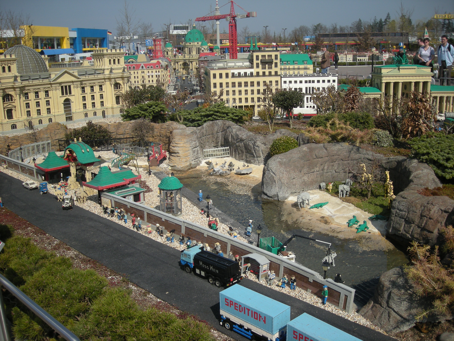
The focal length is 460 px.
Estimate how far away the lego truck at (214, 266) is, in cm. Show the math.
Edge pixels: (181, 253), (241, 279)
Real size: about 42.2 cm
Size in pixels = sqrt((241 - 181)^2 + (279 - 253)^2) = 65 px
Depth = focal length * real size / size in pixels = 460 * 42.2 / 65 = 298.6 cm
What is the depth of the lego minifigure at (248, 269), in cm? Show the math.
Edge pixels: (249, 262), (246, 276)
Real size: about 8.9 cm
Size in pixels = sqrt((249 - 246)^2 + (276 - 262)^2) = 14 px
Depth = focal length * real size / size in pixels = 460 * 8.9 / 14 = 292.4 cm
